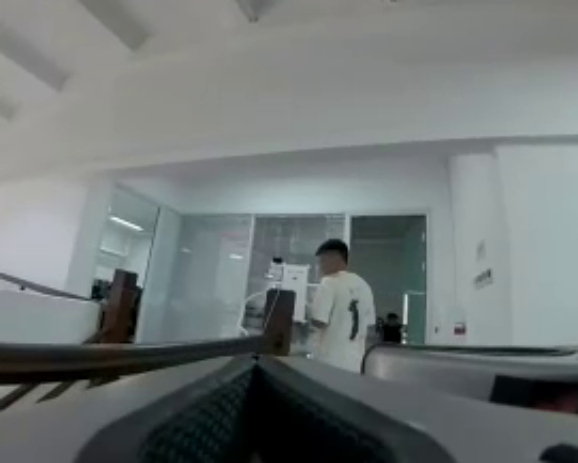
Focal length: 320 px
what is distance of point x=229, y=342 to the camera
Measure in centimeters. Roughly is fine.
123
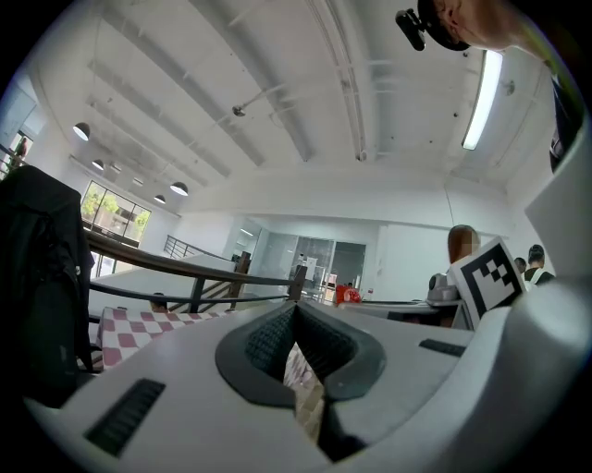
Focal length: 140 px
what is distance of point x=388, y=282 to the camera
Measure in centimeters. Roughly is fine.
155
